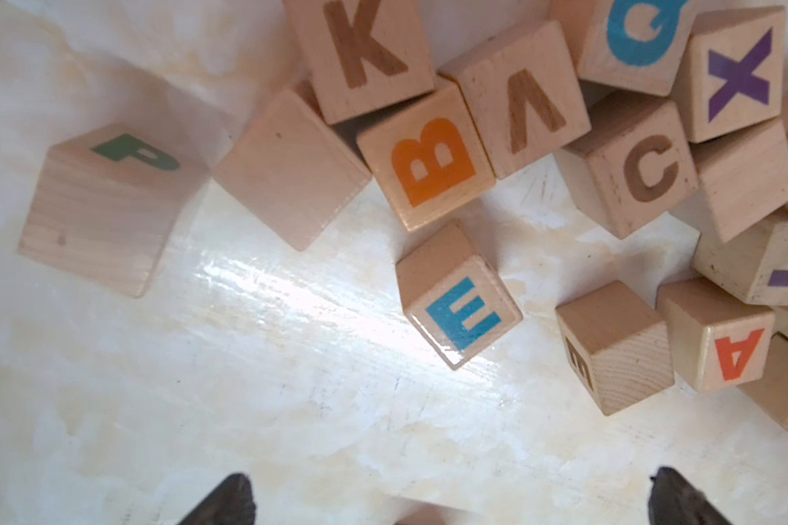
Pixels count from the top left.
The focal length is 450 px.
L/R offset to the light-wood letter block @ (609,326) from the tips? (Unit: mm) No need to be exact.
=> 59 right
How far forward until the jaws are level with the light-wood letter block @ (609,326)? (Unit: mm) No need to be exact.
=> 69
